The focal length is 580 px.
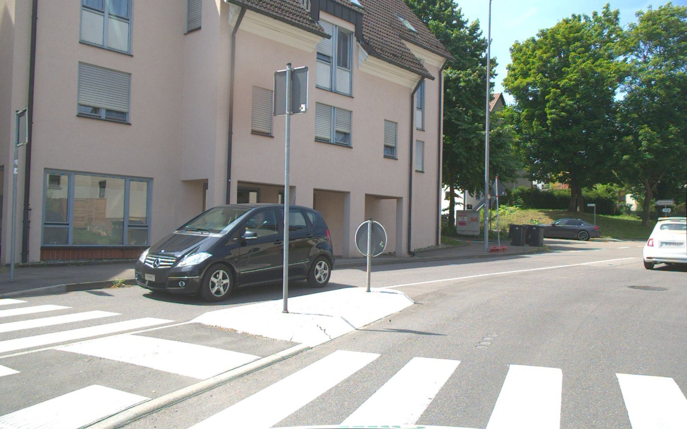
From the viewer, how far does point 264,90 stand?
1748cm

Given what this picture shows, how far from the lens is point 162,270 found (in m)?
9.40

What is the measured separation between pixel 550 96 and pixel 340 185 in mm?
30229

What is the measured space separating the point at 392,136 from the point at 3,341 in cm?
1720

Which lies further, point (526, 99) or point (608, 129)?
point (526, 99)

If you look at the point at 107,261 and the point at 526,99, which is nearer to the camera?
the point at 107,261

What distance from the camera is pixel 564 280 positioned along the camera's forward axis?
531 inches

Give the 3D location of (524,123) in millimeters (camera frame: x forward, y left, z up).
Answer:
(46375, -14098, 6718)

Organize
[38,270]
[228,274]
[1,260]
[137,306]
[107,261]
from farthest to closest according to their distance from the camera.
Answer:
[107,261]
[1,260]
[38,270]
[228,274]
[137,306]

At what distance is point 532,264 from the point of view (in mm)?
18142

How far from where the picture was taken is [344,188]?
20.0 metres

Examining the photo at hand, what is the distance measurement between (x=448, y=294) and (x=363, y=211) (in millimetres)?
10160

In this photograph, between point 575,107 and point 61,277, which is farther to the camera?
point 575,107

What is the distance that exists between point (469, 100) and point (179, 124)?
18.3 m

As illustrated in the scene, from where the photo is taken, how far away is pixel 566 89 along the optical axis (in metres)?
48.6

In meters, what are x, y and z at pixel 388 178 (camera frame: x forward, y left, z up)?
(21.82, -1.48, 1.17)

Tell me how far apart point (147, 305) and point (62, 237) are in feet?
24.0

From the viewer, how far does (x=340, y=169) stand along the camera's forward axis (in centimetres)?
1990

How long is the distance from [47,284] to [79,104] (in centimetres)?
647

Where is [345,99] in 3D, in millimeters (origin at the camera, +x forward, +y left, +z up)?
(20148, 113, 3720)

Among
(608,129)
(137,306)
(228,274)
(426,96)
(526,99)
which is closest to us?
(137,306)

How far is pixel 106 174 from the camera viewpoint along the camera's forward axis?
51.2ft

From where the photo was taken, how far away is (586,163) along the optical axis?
46.0 meters
